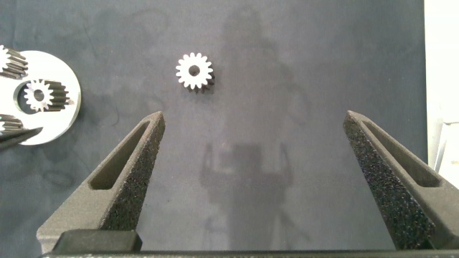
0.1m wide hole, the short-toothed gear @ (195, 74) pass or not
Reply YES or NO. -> YES
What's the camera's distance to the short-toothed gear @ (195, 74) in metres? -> 0.331
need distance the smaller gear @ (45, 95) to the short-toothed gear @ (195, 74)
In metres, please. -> 0.195
